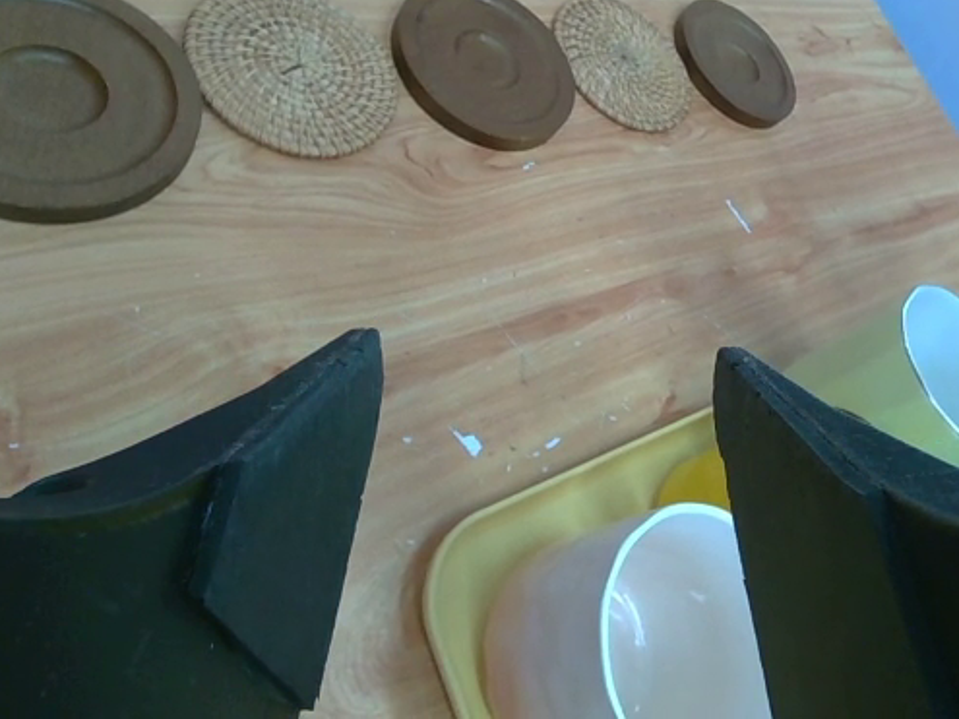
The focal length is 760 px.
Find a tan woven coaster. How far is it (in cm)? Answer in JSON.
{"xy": [293, 74], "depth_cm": 35.4}
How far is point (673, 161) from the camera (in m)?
0.48
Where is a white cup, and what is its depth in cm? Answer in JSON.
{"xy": [624, 623], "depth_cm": 30.8}
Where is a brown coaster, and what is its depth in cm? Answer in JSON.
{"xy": [57, 97], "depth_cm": 29.1}
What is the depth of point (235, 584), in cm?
8.2
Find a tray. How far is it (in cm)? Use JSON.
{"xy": [611, 487], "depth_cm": 34.9}
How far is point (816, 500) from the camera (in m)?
0.09
